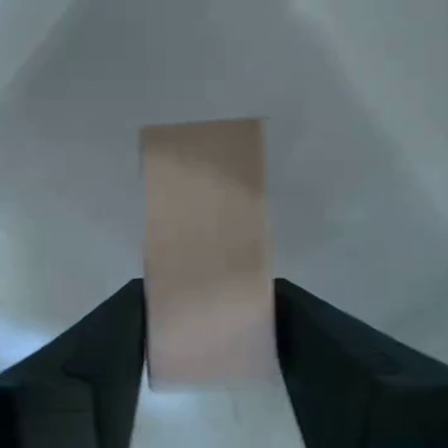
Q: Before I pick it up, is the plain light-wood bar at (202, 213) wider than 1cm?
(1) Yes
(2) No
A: (1)
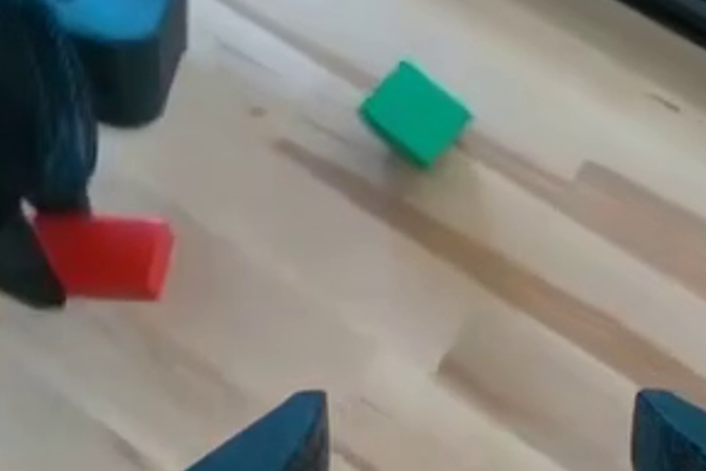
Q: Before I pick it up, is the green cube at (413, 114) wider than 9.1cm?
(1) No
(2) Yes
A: (1)
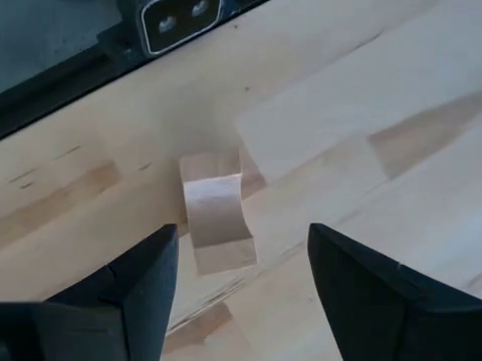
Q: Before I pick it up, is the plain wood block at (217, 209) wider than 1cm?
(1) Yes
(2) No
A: (1)
